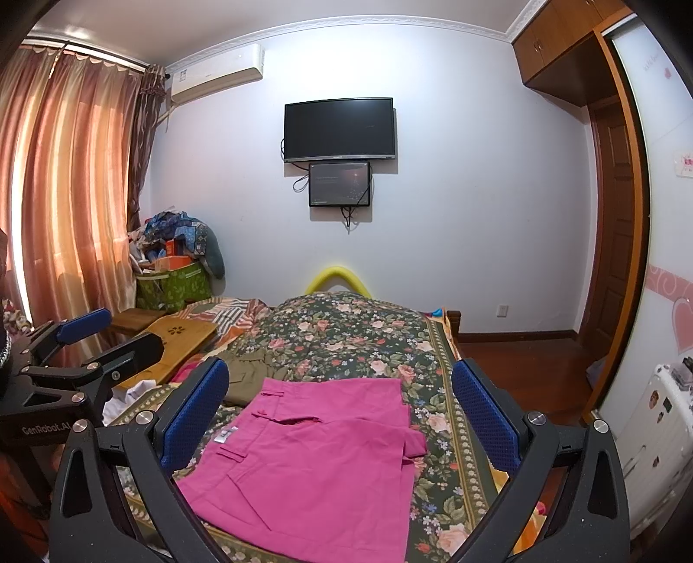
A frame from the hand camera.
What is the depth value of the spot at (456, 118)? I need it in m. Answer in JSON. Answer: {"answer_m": 1.429}
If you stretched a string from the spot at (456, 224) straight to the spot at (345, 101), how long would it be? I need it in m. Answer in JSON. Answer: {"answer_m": 1.104}
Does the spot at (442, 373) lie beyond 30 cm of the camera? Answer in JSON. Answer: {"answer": true}
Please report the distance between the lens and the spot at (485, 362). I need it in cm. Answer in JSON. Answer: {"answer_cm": 159.1}
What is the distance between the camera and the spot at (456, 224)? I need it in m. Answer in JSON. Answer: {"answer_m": 1.642}
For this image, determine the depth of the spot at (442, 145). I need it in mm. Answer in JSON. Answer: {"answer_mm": 1503}
